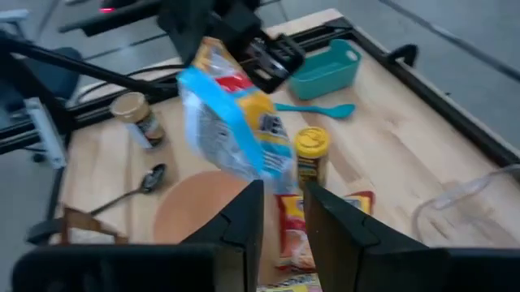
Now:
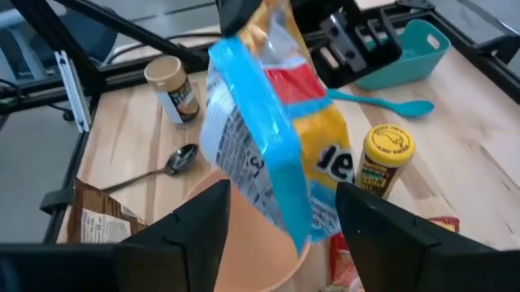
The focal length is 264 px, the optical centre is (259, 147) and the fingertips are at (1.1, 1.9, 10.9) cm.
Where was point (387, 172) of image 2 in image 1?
[314, 163]
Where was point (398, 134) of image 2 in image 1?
[316, 132]
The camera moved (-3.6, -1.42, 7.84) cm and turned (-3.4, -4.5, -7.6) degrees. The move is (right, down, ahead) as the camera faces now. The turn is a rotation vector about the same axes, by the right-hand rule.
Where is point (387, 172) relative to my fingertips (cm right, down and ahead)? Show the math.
Match in image 1: (314, 163)
Lens distortion: small
With the camera's turn undone = (314, 163) rotated by (3.4, 4.5, 7.6) degrees = (334, 156)
Disparity in x = 334 - 387 = -53 px
Pixels from centre = 334 - 259 = 75 px
Depth = (focal length × move right - pixels from centre × move ahead) / disparity = (264 × (-3.6) - 75 × 7.84) / (-53) = (-950.4 - 588) / (-53) = -1538.4 / (-53) = 29.0 cm
Right of the camera = (x - centre x) × depth / focal length = (387 - 259) × 29.0 / 264 = 14.1 cm
Down from the camera = (y - centre y) × depth / focal length = (172 - 147) × 29.0 / 264 = 2.7 cm
From the fingertips = (right, down, depth) - fingertips = (14.1, 2.7, 29.0) - (1.1, 1.9, 10.9) = (13.0, 0.8, 18.1) cm
Between the fingers? no
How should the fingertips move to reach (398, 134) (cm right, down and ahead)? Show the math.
Match in image 1: (316, 132)
Lens distortion: small
With the camera's turn undone = (316, 132) rotated by (3.4, 4.5, 7.6) degrees = (341, 125)
Disparity in x = 341 - 398 = -57 px
Pixels from centre = 341 - 259 = 82 px
Depth = (focal length × move right - pixels from centre × move ahead) / disparity = (264 × (-3.6) - 82 × 7.84) / (-57) = (-950.4 - 642.88) / (-57) = -1593.28 / (-57) = 28.0 cm
Right of the camera = (x - centre x) × depth / focal length = (398 - 259) × 28.0 / 264 = 14.7 cm
Down from the camera = (y - centre y) × depth / focal length = (134 - 147) × 28.0 / 264 = -1.4 cm
From the fingertips = (right, down, depth) - fingertips = (14.7, -1.4, 28.0) - (1.1, 1.9, 10.9) = (13.6, -3.3, 17.1) cm
Between the fingers? no
